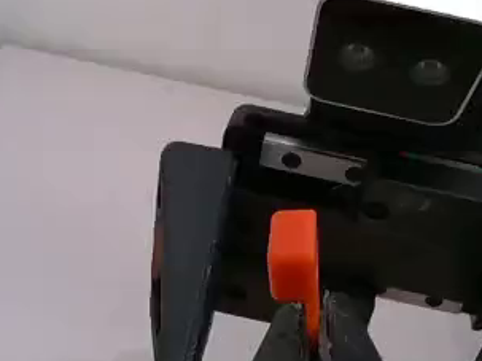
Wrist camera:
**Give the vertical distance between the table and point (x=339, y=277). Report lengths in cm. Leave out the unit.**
33.3

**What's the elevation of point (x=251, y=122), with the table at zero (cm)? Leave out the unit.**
37.5

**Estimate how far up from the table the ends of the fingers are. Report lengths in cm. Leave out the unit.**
39.8

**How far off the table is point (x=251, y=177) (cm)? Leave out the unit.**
35.6

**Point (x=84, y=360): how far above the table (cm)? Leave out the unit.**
0.0

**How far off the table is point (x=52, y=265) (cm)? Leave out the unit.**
0.0

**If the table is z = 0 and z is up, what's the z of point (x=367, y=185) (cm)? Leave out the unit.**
37.2

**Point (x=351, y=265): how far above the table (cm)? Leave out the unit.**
34.0

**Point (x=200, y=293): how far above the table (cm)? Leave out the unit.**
36.1

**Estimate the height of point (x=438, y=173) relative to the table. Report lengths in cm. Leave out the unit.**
37.8

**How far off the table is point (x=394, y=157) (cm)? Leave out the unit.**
37.8

